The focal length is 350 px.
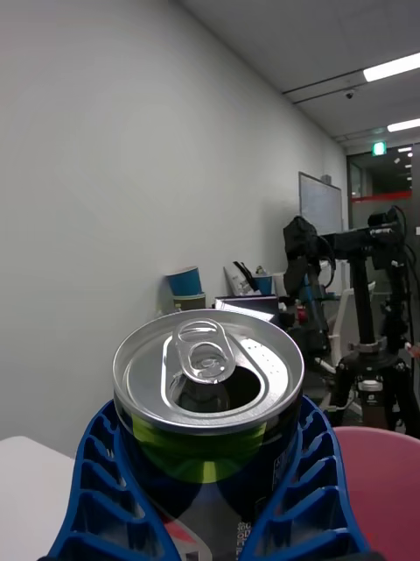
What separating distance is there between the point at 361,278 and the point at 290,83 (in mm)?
3577

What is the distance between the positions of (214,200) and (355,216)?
481.6cm

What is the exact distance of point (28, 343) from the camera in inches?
53.37

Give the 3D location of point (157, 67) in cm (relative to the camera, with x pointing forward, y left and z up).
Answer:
(201.5, 28.7, 127.8)

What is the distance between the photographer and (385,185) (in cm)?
606.6

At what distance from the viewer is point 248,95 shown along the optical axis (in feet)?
9.823

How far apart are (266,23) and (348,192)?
4.166 meters

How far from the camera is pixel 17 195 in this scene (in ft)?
4.365

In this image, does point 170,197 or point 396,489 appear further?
point 170,197

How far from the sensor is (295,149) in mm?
3960

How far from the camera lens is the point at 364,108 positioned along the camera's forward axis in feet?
14.482

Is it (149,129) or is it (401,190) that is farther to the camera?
(401,190)

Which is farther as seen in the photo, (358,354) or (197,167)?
(197,167)

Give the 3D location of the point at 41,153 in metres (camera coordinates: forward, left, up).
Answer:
(1.420, 0.688, 0.539)

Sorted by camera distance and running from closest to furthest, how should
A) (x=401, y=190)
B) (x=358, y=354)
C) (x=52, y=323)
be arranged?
1. (x=358, y=354)
2. (x=52, y=323)
3. (x=401, y=190)

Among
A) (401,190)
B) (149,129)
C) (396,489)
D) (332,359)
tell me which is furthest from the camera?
(401,190)

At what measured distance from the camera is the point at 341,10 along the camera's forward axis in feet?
8.621

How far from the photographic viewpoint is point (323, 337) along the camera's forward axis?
58.6 cm

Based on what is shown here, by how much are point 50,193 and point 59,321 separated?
0.546 metres

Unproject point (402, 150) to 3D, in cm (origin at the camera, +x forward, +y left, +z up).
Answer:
(571.0, -328.6, 222.9)

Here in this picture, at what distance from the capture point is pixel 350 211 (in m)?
6.442

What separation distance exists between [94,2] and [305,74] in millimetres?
2519

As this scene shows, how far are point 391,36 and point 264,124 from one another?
1.286 metres
